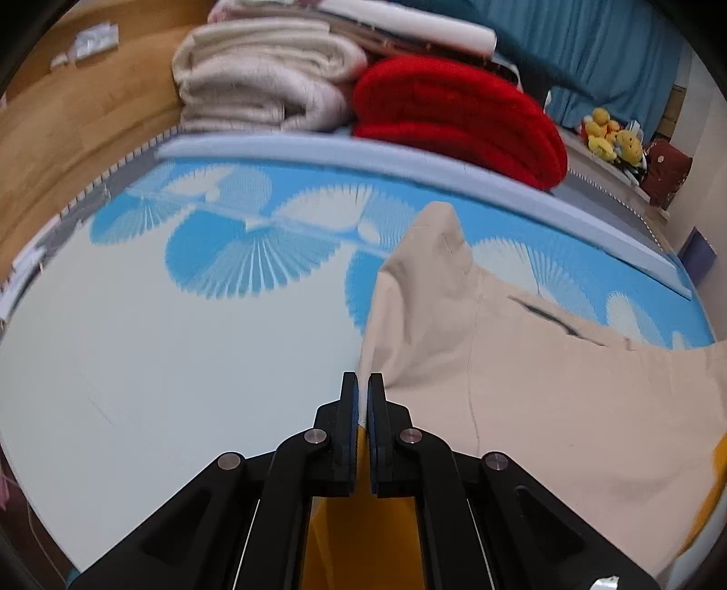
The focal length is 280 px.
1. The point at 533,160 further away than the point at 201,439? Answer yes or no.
Yes
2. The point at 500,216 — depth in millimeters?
480 millimeters
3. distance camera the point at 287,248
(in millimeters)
351 millimeters
